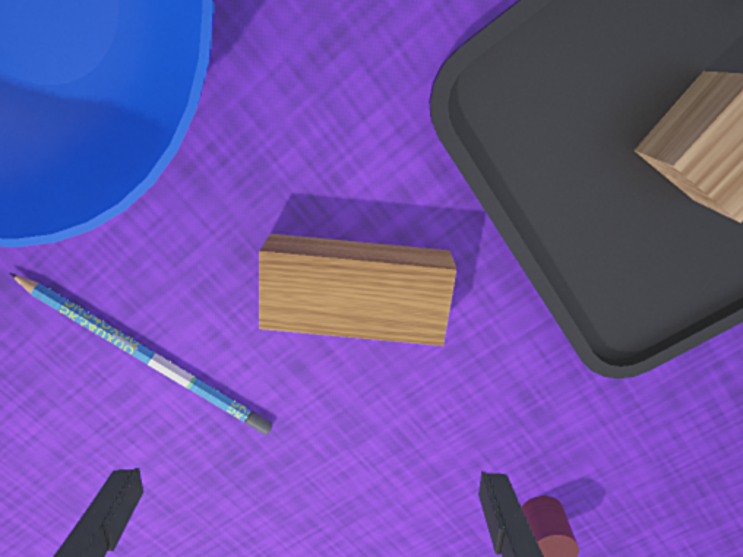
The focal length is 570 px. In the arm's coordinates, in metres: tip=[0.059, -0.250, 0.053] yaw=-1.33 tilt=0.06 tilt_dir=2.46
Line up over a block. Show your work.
Block: at (354, 290)
Going straight down, the gripper lands at: (342, 302)
Error right in the picture ≈ 0.006 m
Error up in the picture ≈ 0.006 m
Picture right, in the arm's axes = (cos(yaw), sin(yaw)) = (cos(-1.33), sin(-1.33)) = (0.238, -0.971)
Picture up, in the arm's axes = (-sin(yaw), cos(yaw)) = (0.971, 0.238)
Move = error right · picture right + error up · picture up = 0.006 · (0.238, -0.971) + 0.006 · (0.971, 0.238) = (0.007, -0.004) m
New position = tip + move = (0.059, -0.250) + (0.007, -0.004) = (0.066, -0.254) m
Distance to move = √(0.007² + (-0.004)²) = 0.008 m
Lined up already (within 0.02 m)? 0.008 < 0.02, so yes
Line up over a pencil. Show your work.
Pencil: at (144, 354)
Going straight down, the gripper lands at: (342, 302)
Error right in the picture ≈ -0.099 m
Error up in the picture ≈ -0.039 m
Picture right, in the arm's axes = (cos(yaw), sin(yaw)) = (cos(-1.33), sin(-1.33)) = (0.238, -0.971)
Picture up, in the arm's axes = (-sin(yaw), cos(yaw)) = (0.971, 0.238)
Move = error right · picture right + error up · picture up = -0.099 · (0.238, -0.971) + (-0.039) · (0.971, 0.238) = (-0.061, 0.087) m
New position = tip + move = (0.059, -0.250) + (-0.061, 0.087) = (-0.002, -0.163) m
Distance to move = √((-0.061)² + 0.087²) = 0.106 m
Lined up already (within 0.02 m)? 0.106 ≥ 0.02, so no
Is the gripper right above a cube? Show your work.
Cube: at (729, 142)
Going straight down, the gripper lands at: (342, 302)
Error right in the picture ≈ 0.136 m
Error up in the picture ≈ 0.072 m
Picture right, in the arm's axes = (cos(yaw), sin(yaw)) = (cos(-1.33), sin(-1.33)) = (0.238, -0.971)
Picture up, in the arm's axes = (-sin(yaw), cos(yaw)) = (0.971, 0.238)
Move = error right · picture right + error up · picture up = 0.136 · (0.238, -0.971) + 0.072 · (0.971, 0.238) = (0.102, -0.115) m
New position = tip + move = (0.059, -0.250) + (0.102, -0.115) = (0.161, -0.365) m
Distance to move = √(0.102² + (-0.115)²) = 0.154 m
Lined up (within 0.02 m)? 0.154 ≥ 0.02, so no
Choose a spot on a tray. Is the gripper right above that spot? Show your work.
Tray: at (631, 228)
Going straight down, the gripper lands at: (342, 302)
Error right in the picture ≈ 0.125 m
Error up in the picture ≈ 0.030 m
Picture right, in the arm's axes = (cos(yaw), sin(yaw)) = (cos(-1.33), sin(-1.33)) = (0.238, -0.971)
Picture up, in the arm's axes = (-sin(yaw), cos(yaw)) = (0.971, 0.238)
Move = error right · picture right + error up · picture up = 0.125 · (0.238, -0.971) + 0.030 · (0.971, 0.238) = (0.059, -0.114) m
New position = tip + move = (0.059, -0.250) + (0.059, -0.114) = (0.118, -0.364) m
Distance to move = √(0.059² + (-0.114)²) = 0.128 m
Lined up (within 0.02 m)? 0.128 ≥ 0.02, so no
